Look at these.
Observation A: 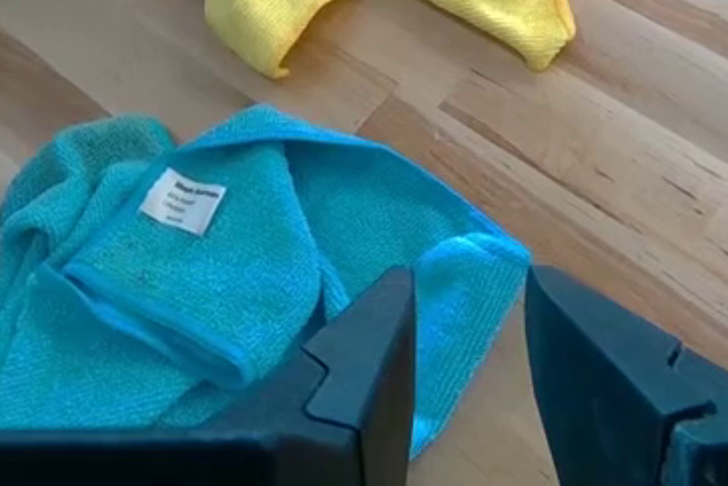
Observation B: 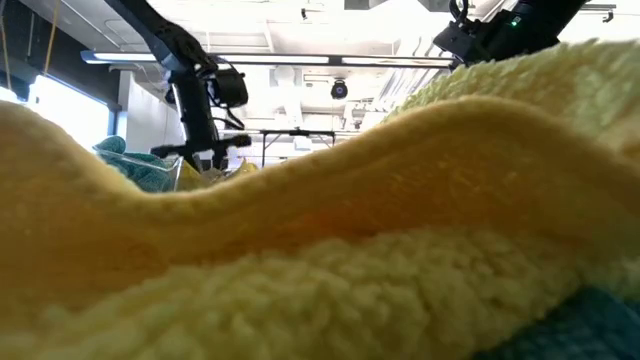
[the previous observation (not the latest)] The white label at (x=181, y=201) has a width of 20 mm.
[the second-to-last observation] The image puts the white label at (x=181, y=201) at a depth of 252 mm.
